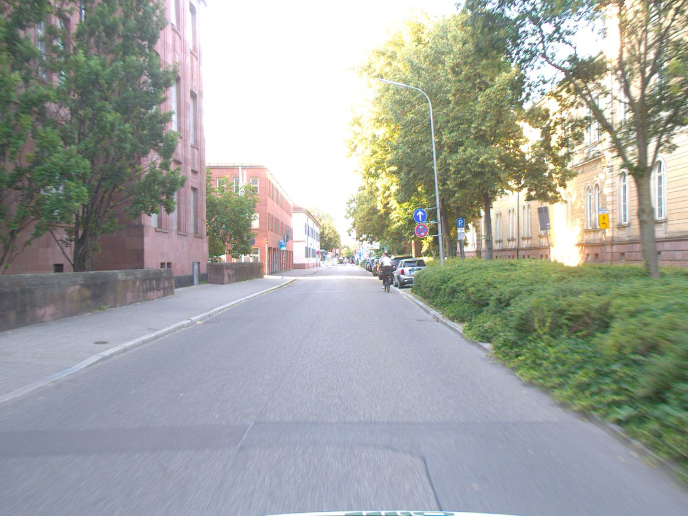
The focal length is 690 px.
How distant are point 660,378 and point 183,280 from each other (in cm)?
2790

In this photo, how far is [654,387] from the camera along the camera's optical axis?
549 cm

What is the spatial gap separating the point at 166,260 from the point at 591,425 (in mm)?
24650

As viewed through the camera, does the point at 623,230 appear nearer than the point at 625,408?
No

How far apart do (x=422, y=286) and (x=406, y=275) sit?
801 cm

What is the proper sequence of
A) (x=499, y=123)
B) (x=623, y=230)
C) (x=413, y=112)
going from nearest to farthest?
1. (x=499, y=123)
2. (x=413, y=112)
3. (x=623, y=230)

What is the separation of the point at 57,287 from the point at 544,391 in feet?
40.0

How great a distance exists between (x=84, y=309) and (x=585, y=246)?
44606mm

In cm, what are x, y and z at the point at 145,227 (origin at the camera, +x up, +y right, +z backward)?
(109, -745, -2624)

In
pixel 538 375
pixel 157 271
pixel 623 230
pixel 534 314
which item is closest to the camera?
pixel 538 375

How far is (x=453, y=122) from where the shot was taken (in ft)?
110

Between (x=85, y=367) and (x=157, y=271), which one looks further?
(x=157, y=271)

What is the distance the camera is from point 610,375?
22.5 ft

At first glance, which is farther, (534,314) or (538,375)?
(534,314)

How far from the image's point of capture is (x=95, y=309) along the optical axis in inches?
730

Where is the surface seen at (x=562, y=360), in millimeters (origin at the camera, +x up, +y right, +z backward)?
(-1148, 2573, -8108)

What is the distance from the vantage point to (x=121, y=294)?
20552mm

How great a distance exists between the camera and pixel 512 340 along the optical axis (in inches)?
412

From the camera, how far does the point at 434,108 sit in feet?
134

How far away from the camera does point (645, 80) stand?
12761 mm

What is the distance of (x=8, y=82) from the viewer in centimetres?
1397

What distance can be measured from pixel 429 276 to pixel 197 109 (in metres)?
18.1

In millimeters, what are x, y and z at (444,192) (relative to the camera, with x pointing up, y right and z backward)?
(3377, 5484, -37708)
